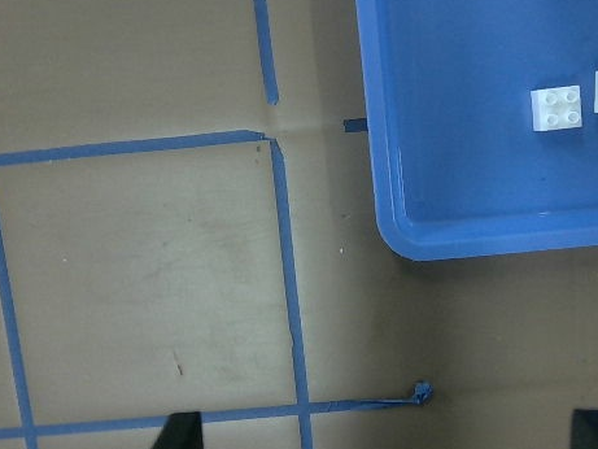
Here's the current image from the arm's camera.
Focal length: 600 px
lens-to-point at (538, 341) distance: 50.3 cm
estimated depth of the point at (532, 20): 45.6 cm
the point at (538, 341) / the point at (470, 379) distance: 6.7 cm
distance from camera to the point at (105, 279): 52.1 cm
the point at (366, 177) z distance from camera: 48.9 cm
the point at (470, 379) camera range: 51.3 cm
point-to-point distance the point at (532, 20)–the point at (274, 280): 29.6 cm
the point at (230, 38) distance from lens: 47.8 cm
